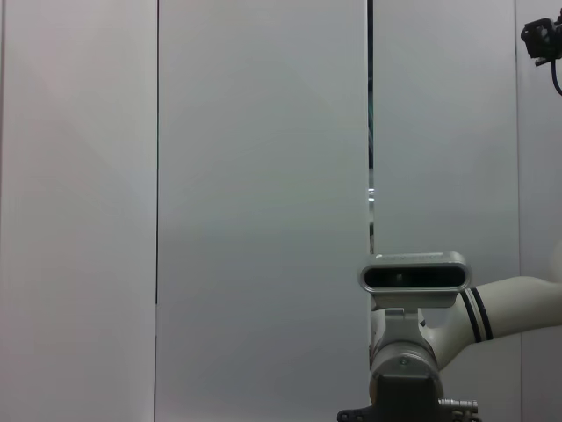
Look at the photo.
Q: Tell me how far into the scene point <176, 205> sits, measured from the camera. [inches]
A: 37.6 in
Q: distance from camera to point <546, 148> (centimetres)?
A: 98.5 cm
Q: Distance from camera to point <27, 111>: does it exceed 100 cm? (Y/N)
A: N
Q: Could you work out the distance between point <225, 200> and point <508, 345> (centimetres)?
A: 60.0 cm
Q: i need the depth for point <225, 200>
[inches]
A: 36.9 in
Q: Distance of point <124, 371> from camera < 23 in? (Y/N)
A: N
